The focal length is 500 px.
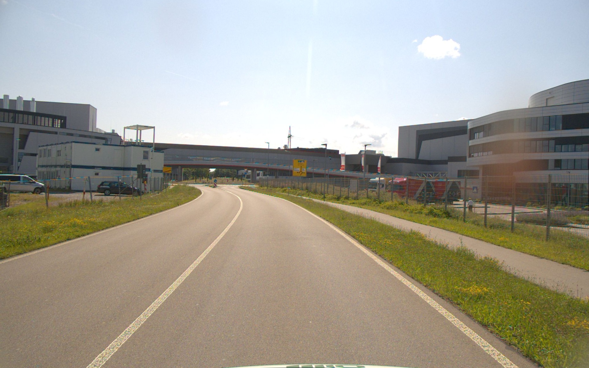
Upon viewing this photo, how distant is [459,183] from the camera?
79.0 feet

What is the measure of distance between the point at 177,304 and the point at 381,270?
3934 millimetres

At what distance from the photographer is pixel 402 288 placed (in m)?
7.28

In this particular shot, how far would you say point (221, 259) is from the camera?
9.96m

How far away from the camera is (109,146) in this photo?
2391 inches

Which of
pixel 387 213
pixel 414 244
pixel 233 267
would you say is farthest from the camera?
pixel 387 213

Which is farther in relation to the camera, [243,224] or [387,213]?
[387,213]

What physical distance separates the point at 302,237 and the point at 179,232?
379 cm

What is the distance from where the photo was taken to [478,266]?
9534mm

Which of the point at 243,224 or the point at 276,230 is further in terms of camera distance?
the point at 243,224

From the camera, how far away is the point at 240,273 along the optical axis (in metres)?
8.41

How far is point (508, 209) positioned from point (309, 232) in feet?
28.1

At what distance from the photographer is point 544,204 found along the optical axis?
16.1 metres

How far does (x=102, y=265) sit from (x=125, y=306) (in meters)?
3.40

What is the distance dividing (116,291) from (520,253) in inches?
397

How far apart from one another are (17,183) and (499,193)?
47.8 meters

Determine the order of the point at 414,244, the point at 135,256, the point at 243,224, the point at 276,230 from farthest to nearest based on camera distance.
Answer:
the point at 243,224, the point at 276,230, the point at 414,244, the point at 135,256

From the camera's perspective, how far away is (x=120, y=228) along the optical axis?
15.7 meters

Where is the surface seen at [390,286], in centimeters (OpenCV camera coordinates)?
(136, 150, 739)

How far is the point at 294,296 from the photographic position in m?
6.67

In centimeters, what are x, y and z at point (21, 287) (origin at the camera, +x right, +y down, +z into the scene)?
(-399, 145, 711)

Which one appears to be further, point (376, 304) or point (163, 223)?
point (163, 223)

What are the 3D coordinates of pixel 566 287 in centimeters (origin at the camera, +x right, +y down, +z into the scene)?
(451, 171, 835)
